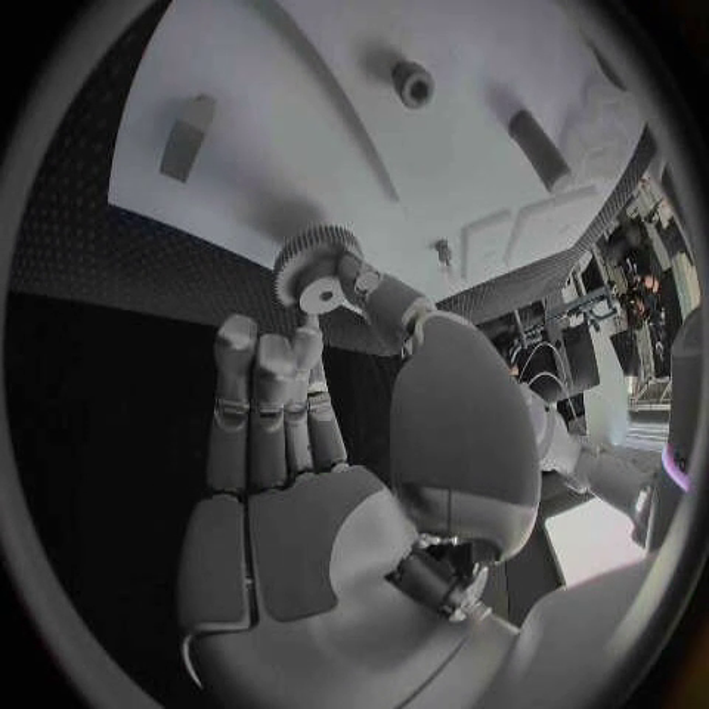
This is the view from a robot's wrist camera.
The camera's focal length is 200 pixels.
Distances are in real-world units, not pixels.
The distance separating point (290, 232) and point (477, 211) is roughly 0.157 m.
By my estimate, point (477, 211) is 0.135 m from the camera.
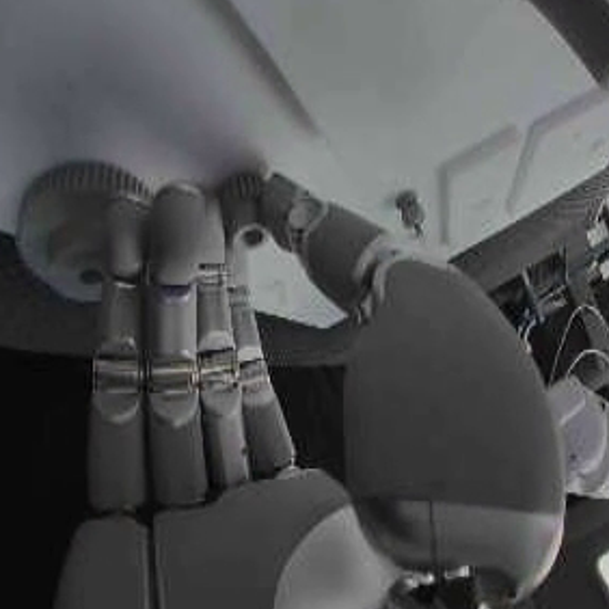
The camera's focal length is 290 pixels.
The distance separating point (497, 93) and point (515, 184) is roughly 0.102 m.
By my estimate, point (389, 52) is 0.074 m from the camera.
